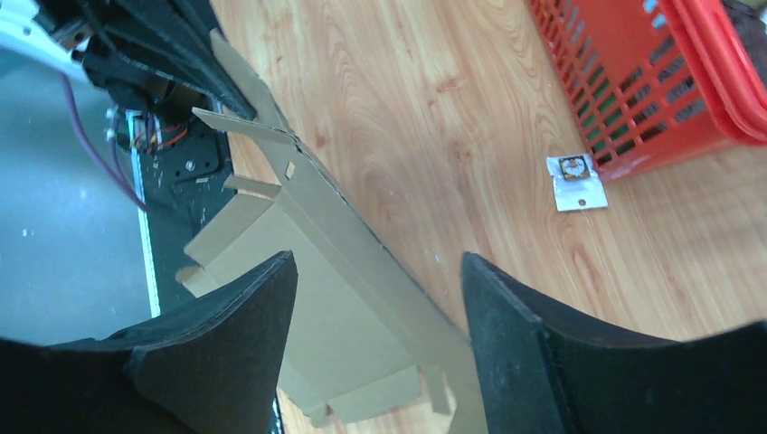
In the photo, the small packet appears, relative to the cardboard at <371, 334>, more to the right.
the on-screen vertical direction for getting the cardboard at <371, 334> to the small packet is up
